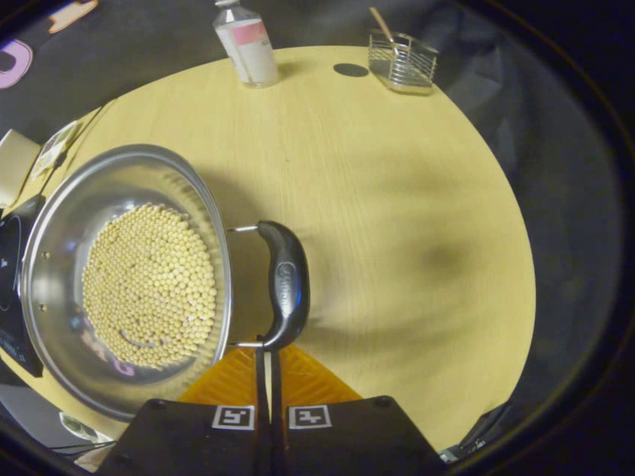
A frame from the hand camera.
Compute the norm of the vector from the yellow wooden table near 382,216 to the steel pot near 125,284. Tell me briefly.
26.5 cm or so.
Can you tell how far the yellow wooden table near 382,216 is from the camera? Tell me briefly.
21.6 cm.
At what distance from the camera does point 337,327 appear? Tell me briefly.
18.4 cm from the camera.
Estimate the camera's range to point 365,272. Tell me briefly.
Roughly 20.0 cm from the viewpoint.
